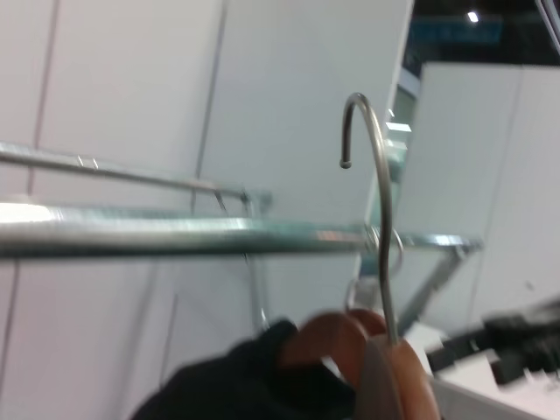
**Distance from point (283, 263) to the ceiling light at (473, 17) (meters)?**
4.94 m

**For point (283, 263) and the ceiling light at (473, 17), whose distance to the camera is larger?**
the ceiling light at (473, 17)

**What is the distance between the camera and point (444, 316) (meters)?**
2.22 m

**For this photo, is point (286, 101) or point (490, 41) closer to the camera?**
point (286, 101)

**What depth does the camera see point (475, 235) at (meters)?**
2.14 m

